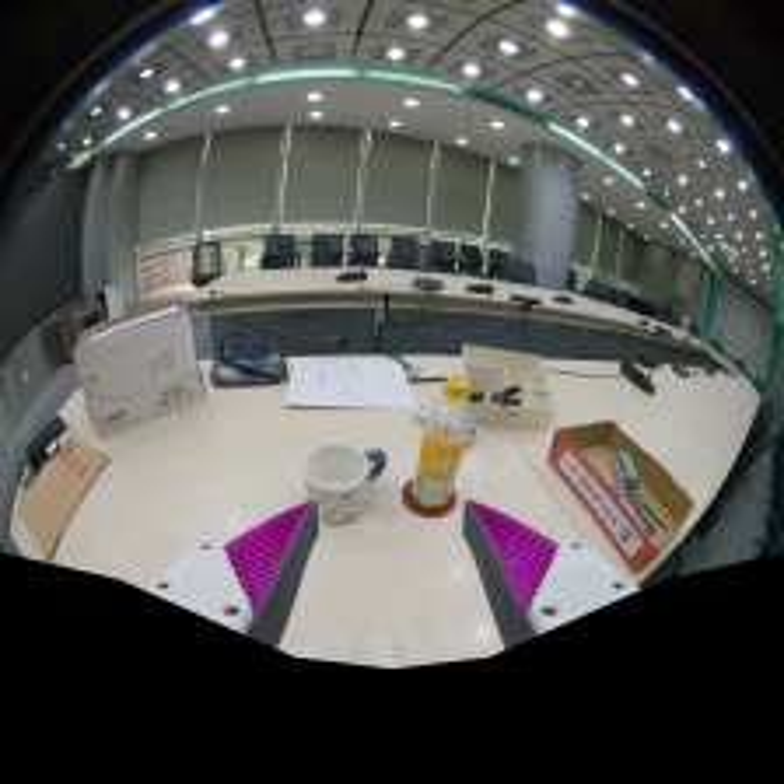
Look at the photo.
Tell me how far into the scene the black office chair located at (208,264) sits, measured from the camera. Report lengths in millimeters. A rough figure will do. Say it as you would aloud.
Four thousand one millimetres
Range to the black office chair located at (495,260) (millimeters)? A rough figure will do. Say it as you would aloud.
Five thousand eight hundred ninety-two millimetres
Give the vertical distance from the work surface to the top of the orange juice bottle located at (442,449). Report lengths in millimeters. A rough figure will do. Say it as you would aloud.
Two hundred thirteen millimetres
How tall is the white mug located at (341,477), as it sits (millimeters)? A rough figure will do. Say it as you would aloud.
Eighty-four millimetres
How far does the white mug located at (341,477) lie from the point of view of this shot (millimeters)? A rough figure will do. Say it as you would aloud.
Four hundred sixty-six millimetres
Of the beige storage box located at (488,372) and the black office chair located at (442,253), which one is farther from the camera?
The black office chair
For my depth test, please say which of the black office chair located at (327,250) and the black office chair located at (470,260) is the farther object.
The black office chair located at (470,260)
